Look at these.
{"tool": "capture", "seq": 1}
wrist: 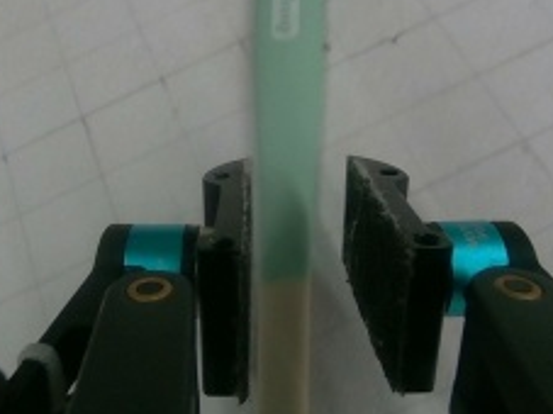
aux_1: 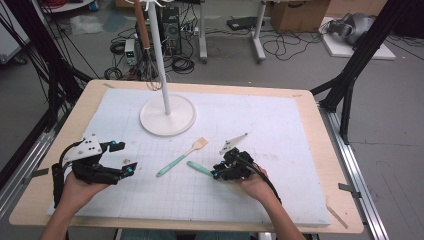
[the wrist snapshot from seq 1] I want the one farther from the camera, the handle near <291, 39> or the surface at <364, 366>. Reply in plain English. Comparing the surface at <364, 366> and the handle near <291, 39>, the more distant object is the handle near <291, 39>.
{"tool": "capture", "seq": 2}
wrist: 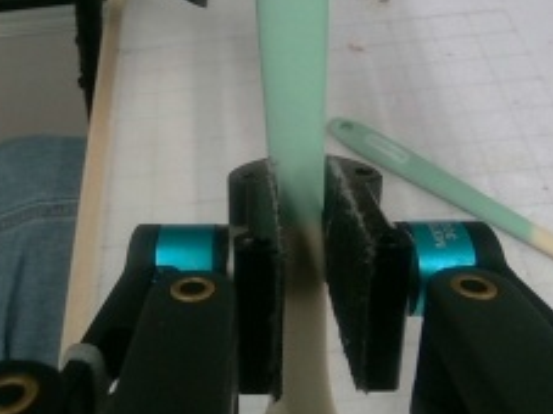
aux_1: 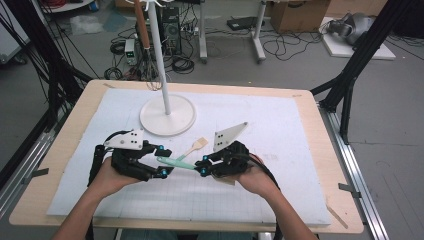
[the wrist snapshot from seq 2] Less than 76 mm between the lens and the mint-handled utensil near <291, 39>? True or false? false
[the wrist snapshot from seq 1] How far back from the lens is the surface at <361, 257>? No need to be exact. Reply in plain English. The picture puts the surface at <361, 257> at a depth of 92 mm.
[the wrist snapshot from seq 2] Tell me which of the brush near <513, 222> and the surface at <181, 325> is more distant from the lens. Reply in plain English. When the brush near <513, 222> and the surface at <181, 325> are compared by camera distance, the farther is the brush near <513, 222>.
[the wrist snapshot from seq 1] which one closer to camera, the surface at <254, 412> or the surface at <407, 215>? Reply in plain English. In the comparison between the surface at <254, 412> and the surface at <407, 215>, the closer to the camera is the surface at <407, 215>.
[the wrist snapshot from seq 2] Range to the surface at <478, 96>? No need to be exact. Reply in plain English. From the lens, the surface at <478, 96> is about 289 mm away.
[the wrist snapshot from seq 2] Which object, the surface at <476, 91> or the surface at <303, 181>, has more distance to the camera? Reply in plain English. Of the surface at <476, 91> and the surface at <303, 181>, the more distant from the viewpoint is the surface at <476, 91>.
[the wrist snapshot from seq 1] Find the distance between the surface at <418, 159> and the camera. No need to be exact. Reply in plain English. The depth at the surface at <418, 159> is 125 mm.
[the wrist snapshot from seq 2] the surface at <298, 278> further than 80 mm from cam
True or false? true
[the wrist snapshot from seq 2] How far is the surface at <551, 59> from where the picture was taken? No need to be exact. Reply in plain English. Measured from the camera, the surface at <551, 59> is 301 mm away.
